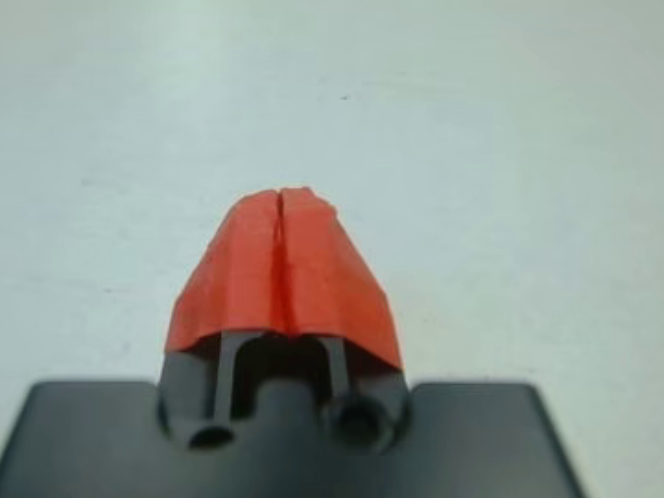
Which one's nearer, the spot at (115, 296) or the spot at (174, 133)? spot at (115, 296)
Which one's nearer, the spot at (85, 107) or the spot at (13, 205)? spot at (13, 205)
Work out how far the spot at (356, 82) is from the camera's viewpoint. (in m) Leave out the unit. 0.282
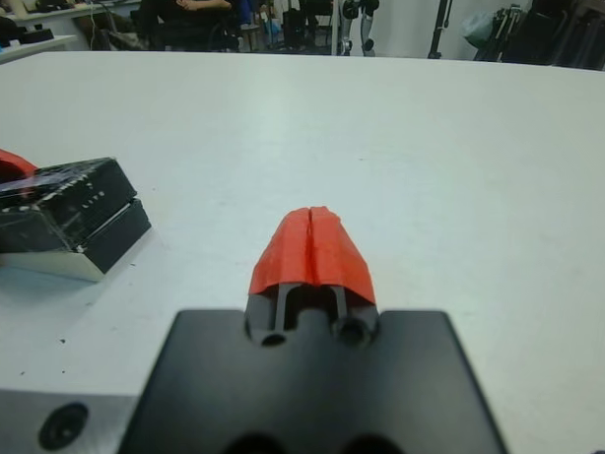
Which one's nearer, the box @ (57, 266) or the spot at (323, 73)? box @ (57, 266)
Which one's nearer, the spot at (513, 73) or the spot at (494, 326)? spot at (494, 326)
Work out how far the spot at (104, 172) is from the camera's viewpoint. (in m) Leave out the unit. 0.156
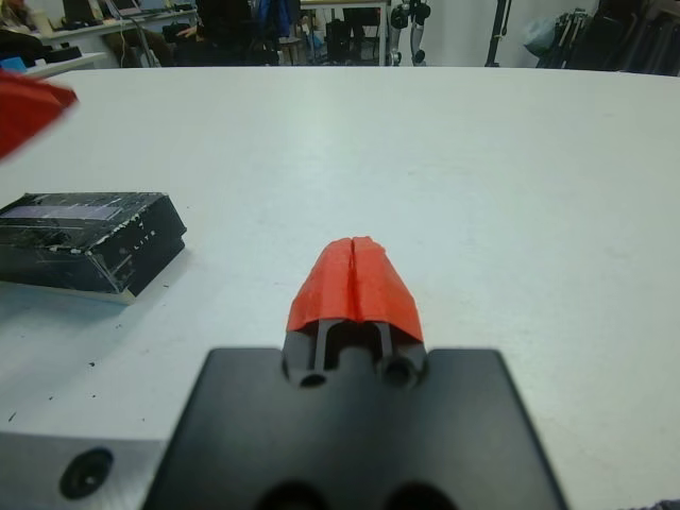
Which one's nearer, the spot at (187, 247) or the lid @ (80, 239)? lid @ (80, 239)
Which one's nearer, the spot at (163, 176) or the spot at (567, 341)? spot at (567, 341)
Work out how far the spot at (610, 125) is from the camera's viewpoint. (in m) Leave out the unit. 0.336
